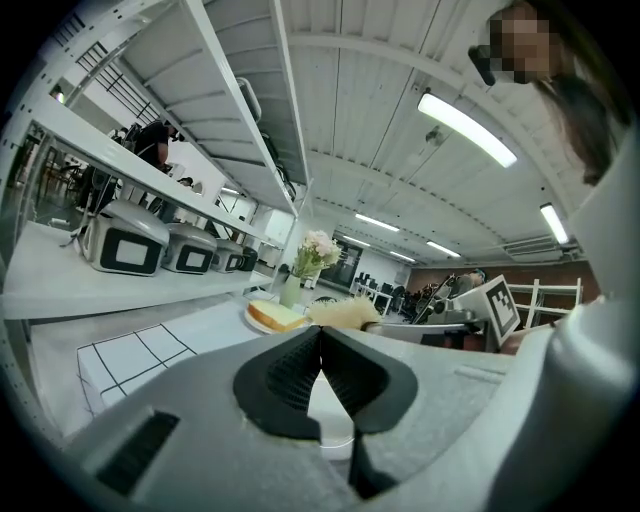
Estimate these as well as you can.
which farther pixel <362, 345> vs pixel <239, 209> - Pixel <239, 209>.
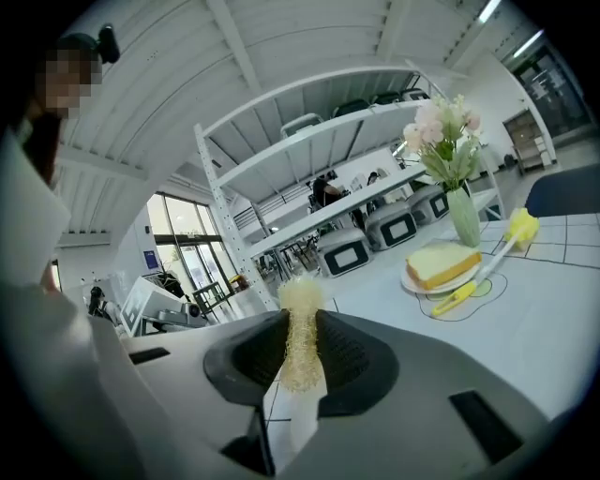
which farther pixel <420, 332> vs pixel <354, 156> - Pixel <354, 156>.
